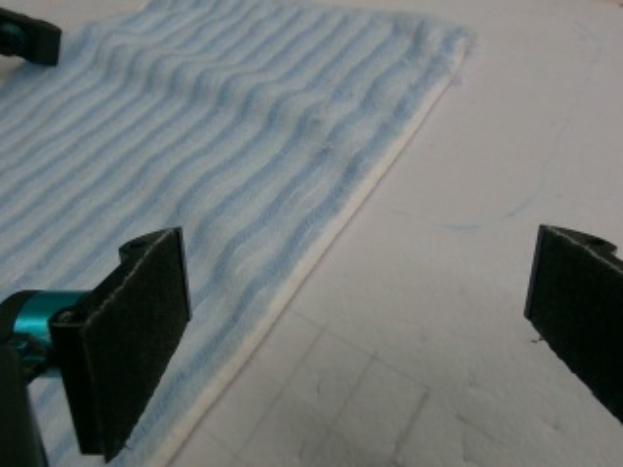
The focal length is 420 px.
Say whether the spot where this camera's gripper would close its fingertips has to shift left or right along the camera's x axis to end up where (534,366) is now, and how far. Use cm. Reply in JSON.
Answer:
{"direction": "right", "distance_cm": 5.9}

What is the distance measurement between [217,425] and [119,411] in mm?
68

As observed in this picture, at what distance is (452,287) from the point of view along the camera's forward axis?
0.150 metres

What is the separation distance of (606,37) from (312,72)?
162 mm

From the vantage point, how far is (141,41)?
0.306m

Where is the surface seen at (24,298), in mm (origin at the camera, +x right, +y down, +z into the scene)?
(-52, 12, 76)

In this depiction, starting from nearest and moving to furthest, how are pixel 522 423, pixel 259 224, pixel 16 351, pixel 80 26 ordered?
pixel 16 351 < pixel 522 423 < pixel 259 224 < pixel 80 26

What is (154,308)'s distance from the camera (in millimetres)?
87

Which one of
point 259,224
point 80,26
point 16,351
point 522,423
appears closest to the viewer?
point 16,351

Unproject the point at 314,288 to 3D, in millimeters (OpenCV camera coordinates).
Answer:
(1, 21, 158)

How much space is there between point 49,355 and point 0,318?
1.3 cm

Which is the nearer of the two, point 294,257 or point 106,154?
point 294,257

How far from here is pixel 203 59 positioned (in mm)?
277

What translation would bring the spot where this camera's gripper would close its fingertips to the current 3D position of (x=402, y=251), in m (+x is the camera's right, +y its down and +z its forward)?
(0.025, 0.001, 0.050)

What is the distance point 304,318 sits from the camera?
0.495 ft

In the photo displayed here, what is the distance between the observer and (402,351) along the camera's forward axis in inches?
5.45

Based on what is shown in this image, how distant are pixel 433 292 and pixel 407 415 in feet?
0.142

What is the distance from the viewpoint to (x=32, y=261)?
0.187 meters

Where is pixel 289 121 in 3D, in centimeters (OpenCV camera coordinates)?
(-1.2, -5.9, 22.3)

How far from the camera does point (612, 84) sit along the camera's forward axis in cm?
20.4

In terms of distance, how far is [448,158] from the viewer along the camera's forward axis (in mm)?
189

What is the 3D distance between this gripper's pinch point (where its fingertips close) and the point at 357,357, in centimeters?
4.4

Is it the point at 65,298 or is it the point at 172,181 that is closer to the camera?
the point at 65,298

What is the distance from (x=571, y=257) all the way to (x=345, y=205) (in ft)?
0.343

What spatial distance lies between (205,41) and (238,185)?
0.151 m

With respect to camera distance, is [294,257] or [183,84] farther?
[183,84]

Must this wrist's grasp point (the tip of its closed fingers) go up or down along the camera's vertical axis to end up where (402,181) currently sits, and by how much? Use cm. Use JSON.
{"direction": "up", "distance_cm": 2.9}
